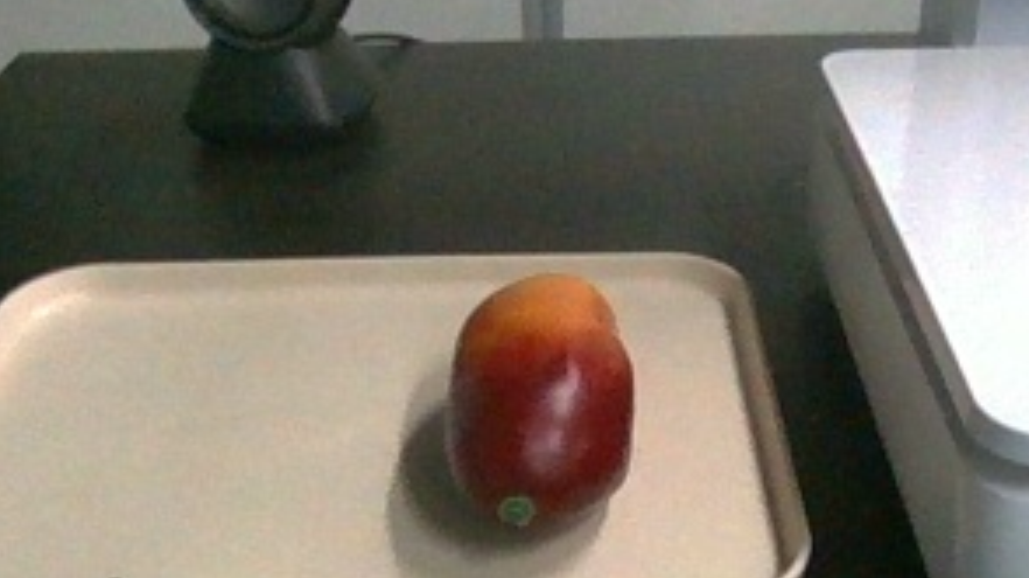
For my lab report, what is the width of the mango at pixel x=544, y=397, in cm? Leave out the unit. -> 5.8
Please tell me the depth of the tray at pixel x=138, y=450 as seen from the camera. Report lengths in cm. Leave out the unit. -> 49.4
